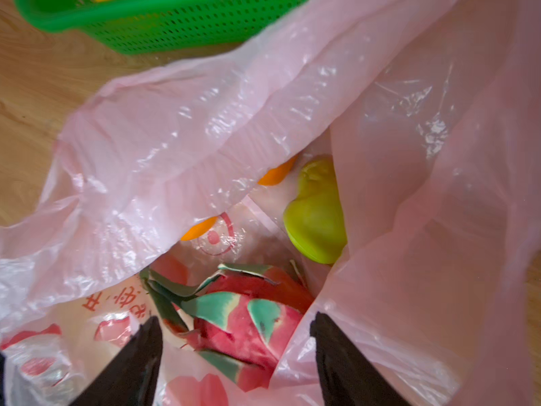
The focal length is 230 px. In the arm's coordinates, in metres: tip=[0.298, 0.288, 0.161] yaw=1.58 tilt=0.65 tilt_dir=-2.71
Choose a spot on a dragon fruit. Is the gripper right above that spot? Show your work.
Dragon fruit: pixel (247, 306)
Spot straight below the gripper: (269, 279)
Error right in the image ≈ -0.012 m
Error up in the image ≈ -0.013 m
Image right, in the arm's axes = (cos(yaw), sin(yaw)) = (cos(1.58), sin(1.58)) = (-0.009, 1.000)
Image up, in the arm's axes = (-sin(yaw), cos(yaw)) = (-1.000, -0.009)
Move = error right × image right + error up × image up = -0.012 × (-0.009, 1.000) + (-0.013) × (-1.000, -0.009) = (0.013, -0.012) m
New position = tip + move = (0.298, 0.288) + (0.013, -0.012) = (0.311, 0.276) m
Distance to move = √(0.013² + (-0.012)²) = 0.018 m
Lined up (within 0.02 m)? 0.018 < 0.02, so yes
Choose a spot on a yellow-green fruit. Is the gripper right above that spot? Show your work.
Yellow-green fruit: pixel (312, 217)
Spot straight below the gripper: (269, 279)
Error right in the image ≈ 0.033 m
Error up in the image ≈ 0.044 m
Image right, in the arm's axes = (cos(yaw), sin(yaw)) = (cos(1.58), sin(1.58)) = (-0.009, 1.000)
Image up, in the arm's axes = (-sin(yaw), cos(yaw)) = (-1.000, -0.009)
Move = error right × image right + error up × image up = 0.033 × (-0.009, 1.000) + 0.044 × (-1.000, -0.009) = (-0.044, 0.033) m
New position = tip + move = (0.298, 0.288) + (-0.044, 0.033) = (0.254, 0.321) m
Distance to move = √((-0.044)² + 0.033²) = 0.055 m
Lined up (within 0.02 m)? 0.055 ≥ 0.02, so no
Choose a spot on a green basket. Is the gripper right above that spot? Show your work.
Green basket: pixel (135, 26)
Spot straight below the gripper: (269, 279)
Error right in the image ≈ -0.126 m
Error up in the image ≈ 0.221 m
Image right, in the arm's axes = (cos(yaw), sin(yaw)) = (cos(1.58), sin(1.58)) = (-0.009, 1.000)
Image up, in the arm's axes = (-sin(yaw), cos(yaw)) = (-1.000, -0.009)
Move = error right × image right + error up × image up = -0.126 × (-0.009, 1.000) + 0.221 × (-1.000, -0.009) = (-0.220, -0.128) m
New position = tip + move = (0.298, 0.288) + (-0.220, -0.128) = (0.078, 0.160) m
Distance to move = √((-0.220)² + (-0.128)²) = 0.255 m
Lined up (within 0.02 m)? 0.255 ≥ 0.02, so no
